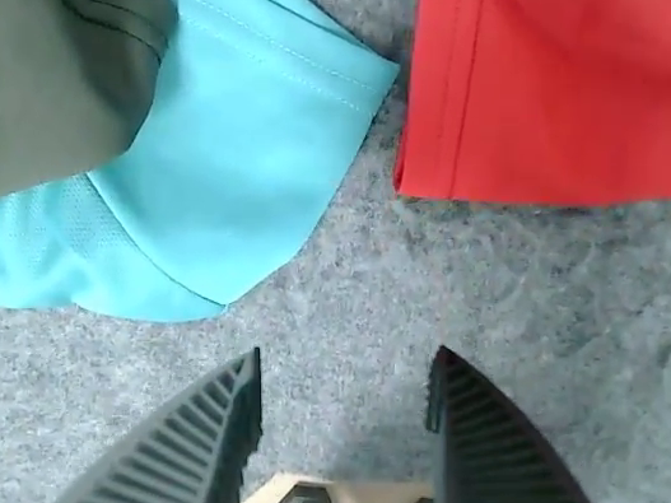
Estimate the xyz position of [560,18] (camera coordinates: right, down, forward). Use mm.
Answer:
(68, -71, 180)

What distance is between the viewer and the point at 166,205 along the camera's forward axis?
180 millimetres

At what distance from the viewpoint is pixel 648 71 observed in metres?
0.185

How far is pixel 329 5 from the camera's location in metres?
0.183

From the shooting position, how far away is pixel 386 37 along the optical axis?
187mm

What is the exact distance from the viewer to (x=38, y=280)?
0.178 metres

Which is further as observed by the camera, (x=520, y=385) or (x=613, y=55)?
(x=520, y=385)

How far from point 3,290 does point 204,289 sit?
0.064 meters

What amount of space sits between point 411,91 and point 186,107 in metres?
0.071

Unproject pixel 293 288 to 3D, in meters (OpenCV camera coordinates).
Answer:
(-0.015, 0.013, 0.209)

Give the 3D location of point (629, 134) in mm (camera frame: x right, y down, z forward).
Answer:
(94, -37, 189)

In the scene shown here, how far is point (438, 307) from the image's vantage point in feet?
0.706

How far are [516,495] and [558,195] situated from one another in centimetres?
13.3

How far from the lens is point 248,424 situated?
0.108 m

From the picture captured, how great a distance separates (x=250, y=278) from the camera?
19.0 cm

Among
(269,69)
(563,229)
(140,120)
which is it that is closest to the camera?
(140,120)

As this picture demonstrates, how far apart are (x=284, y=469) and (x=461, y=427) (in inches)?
5.82

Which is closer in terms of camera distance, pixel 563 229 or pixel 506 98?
pixel 506 98

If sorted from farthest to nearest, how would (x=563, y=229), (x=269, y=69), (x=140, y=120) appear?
(x=563, y=229) > (x=269, y=69) > (x=140, y=120)

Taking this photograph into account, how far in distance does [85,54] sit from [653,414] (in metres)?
0.242

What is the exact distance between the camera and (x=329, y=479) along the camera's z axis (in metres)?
0.232

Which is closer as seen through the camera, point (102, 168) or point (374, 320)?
point (102, 168)

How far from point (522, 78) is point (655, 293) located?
0.100 m
